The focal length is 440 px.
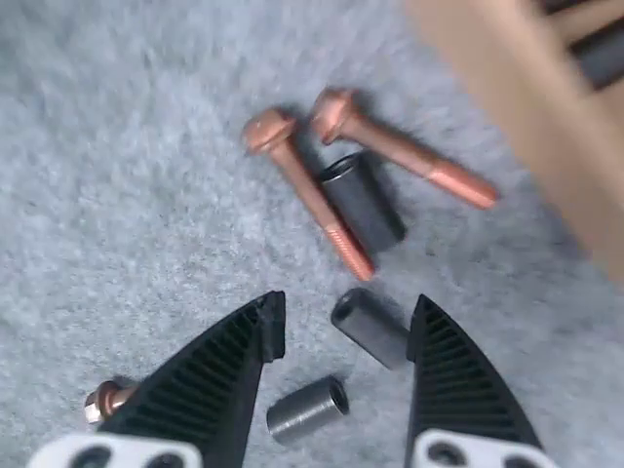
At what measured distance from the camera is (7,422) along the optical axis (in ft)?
0.693

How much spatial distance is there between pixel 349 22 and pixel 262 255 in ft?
0.299

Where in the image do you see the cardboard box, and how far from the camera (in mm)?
(506,126), 145 mm

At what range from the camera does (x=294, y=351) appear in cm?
19.7

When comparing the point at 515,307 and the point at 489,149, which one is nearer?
the point at 489,149

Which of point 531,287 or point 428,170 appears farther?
point 531,287

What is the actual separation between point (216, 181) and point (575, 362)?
0.178 metres

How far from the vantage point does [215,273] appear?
18.0cm

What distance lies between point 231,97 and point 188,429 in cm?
11.0

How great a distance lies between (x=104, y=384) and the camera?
0.195 meters

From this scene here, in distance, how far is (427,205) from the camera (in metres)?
0.171

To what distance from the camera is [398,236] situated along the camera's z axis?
15.9cm

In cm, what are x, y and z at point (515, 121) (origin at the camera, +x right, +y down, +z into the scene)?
(5.9, -3.4, 13.4)

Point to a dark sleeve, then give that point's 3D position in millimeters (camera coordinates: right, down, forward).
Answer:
(370, 329), at (20, 37, 173)

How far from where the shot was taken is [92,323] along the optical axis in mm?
189

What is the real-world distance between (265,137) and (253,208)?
0.112ft

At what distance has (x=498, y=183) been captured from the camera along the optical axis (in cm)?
16.8

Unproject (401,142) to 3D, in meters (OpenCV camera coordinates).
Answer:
(0.028, -0.031, 0.152)
